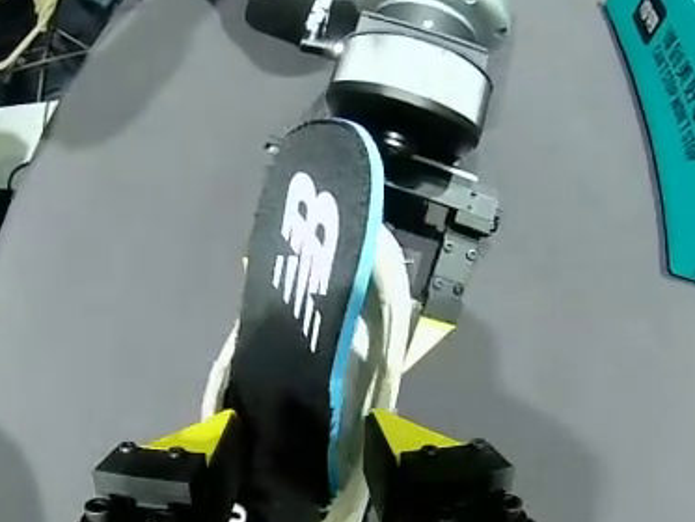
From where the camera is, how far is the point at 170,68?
0.328 meters

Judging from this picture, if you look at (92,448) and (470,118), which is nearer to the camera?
(470,118)

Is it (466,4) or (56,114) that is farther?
(56,114)

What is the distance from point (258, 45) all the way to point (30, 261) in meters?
0.295

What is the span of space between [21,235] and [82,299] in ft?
0.377

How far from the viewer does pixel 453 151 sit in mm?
168

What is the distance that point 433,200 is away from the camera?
197 mm

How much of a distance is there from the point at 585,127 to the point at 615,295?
15.2 cm

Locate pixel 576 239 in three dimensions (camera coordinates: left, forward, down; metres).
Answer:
(-0.177, 0.268, -0.017)

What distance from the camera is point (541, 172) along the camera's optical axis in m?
0.284

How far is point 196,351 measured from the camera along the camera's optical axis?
0.820 ft

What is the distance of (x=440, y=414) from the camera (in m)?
0.235

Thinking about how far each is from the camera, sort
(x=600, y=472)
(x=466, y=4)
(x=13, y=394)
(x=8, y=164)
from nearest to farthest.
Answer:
(x=466, y=4) → (x=600, y=472) → (x=13, y=394) → (x=8, y=164)

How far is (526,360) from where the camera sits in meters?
0.243

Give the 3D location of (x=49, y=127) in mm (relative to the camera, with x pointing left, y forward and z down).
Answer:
(314, 317, -148)

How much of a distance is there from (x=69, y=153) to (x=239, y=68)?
0.185 m

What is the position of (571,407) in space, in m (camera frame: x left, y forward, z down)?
(-0.160, 0.232, 0.100)

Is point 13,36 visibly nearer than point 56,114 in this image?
No

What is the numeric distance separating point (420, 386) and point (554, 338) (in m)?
0.103

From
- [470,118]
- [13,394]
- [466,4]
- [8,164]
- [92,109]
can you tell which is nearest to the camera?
[470,118]

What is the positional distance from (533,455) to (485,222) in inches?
6.40

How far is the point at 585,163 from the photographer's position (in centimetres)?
28.7

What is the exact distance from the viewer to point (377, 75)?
0.432 feet
